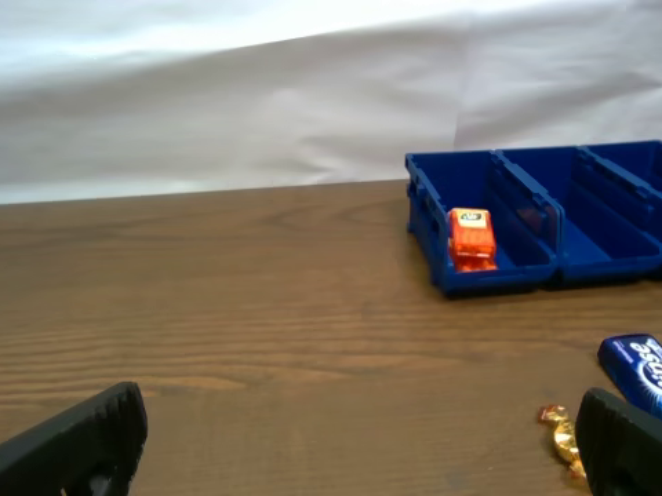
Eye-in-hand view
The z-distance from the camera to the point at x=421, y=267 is 443 mm.
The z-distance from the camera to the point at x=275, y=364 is 342 mm.
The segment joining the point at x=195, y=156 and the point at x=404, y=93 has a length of 287 mm.
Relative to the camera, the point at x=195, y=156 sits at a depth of 604 mm.
